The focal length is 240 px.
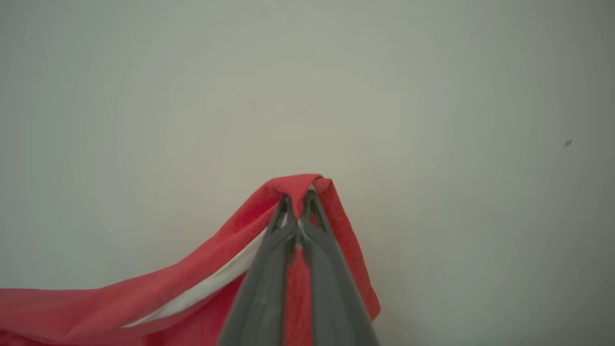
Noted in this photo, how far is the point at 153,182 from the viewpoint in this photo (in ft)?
0.871

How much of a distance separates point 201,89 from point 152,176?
122mm

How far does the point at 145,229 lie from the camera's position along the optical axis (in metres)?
0.281

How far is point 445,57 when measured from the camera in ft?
0.771

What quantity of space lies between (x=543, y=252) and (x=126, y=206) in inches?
20.91

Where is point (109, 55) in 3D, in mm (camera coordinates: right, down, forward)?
(-264, -157, 309)

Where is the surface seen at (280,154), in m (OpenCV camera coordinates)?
(-0.025, -0.017, 0.240)

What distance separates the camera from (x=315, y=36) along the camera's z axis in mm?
269

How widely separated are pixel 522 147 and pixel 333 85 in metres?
0.199

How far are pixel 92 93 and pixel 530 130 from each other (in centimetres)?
52.4

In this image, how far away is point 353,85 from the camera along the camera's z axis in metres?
0.242

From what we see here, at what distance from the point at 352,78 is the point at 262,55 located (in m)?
0.117

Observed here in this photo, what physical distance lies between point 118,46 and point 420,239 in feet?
1.503

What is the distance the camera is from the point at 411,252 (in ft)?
0.956

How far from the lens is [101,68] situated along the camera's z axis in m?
0.313

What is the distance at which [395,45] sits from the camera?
0.815 feet

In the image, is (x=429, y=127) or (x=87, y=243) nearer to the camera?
(x=429, y=127)

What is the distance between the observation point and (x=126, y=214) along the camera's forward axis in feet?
0.909

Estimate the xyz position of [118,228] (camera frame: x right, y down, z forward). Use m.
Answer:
(-0.229, 0.069, 0.285)

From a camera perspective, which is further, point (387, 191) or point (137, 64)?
point (137, 64)
